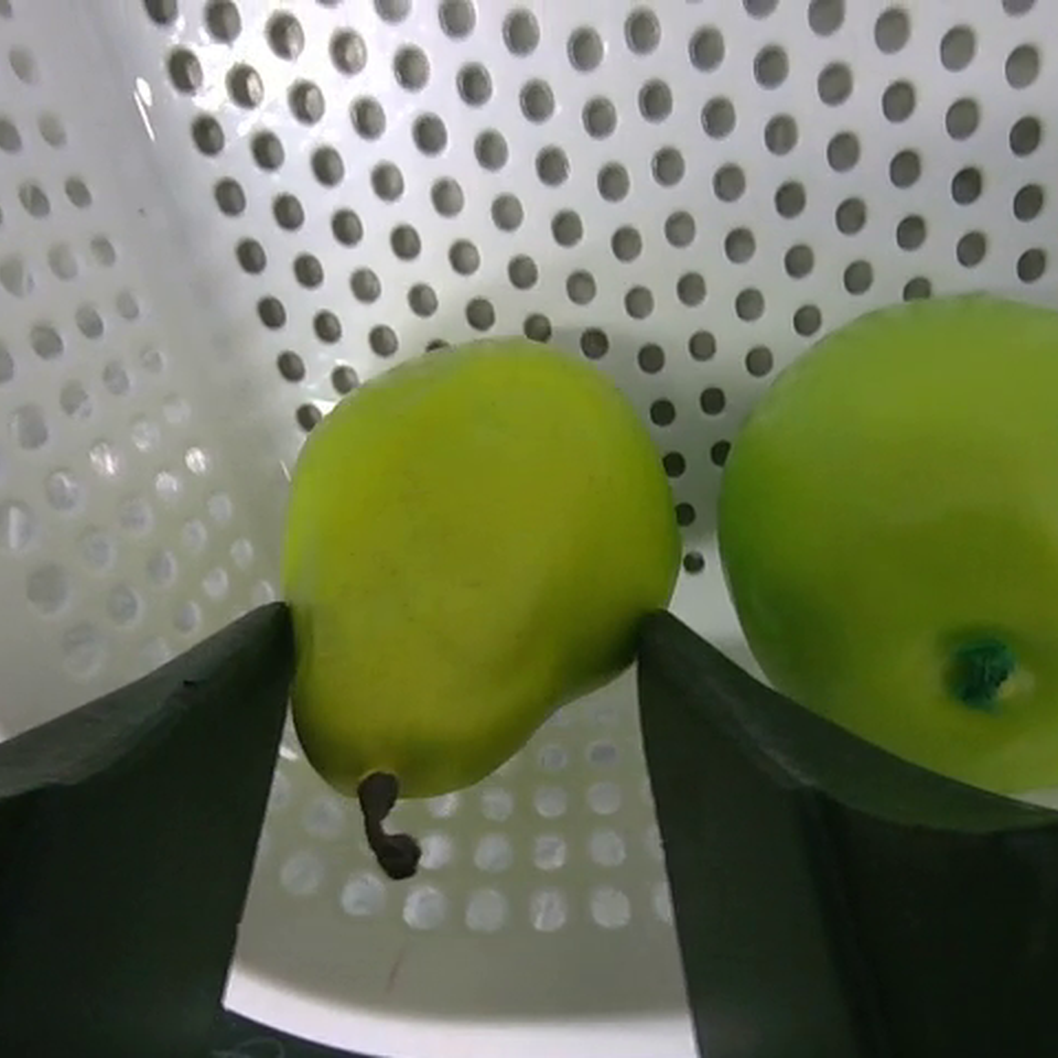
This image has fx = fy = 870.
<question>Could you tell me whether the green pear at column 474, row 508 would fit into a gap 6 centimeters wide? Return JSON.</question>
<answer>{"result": false}</answer>
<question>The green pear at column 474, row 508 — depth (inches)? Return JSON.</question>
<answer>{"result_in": 4.9}</answer>
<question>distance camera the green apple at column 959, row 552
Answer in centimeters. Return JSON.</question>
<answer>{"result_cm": 11.8}</answer>
